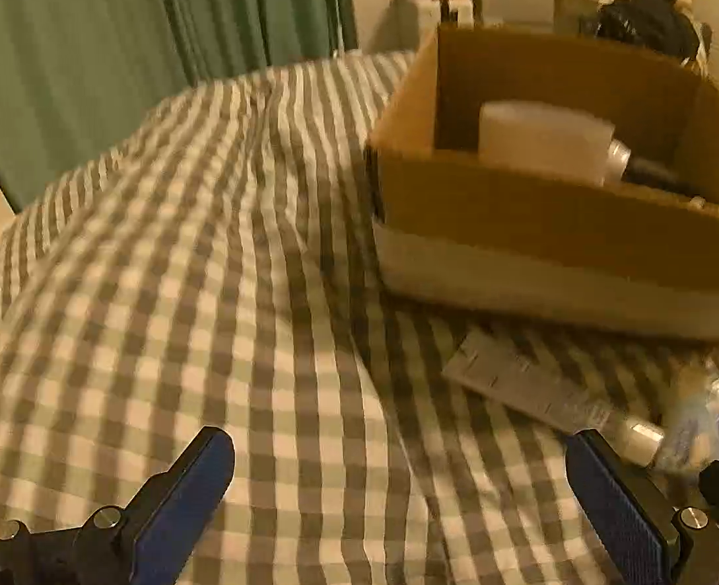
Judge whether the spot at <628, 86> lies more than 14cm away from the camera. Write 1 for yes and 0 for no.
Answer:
1
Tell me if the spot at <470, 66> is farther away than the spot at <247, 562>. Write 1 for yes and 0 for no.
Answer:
1
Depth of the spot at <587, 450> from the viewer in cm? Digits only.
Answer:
8.7
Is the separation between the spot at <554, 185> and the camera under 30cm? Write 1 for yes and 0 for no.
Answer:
1
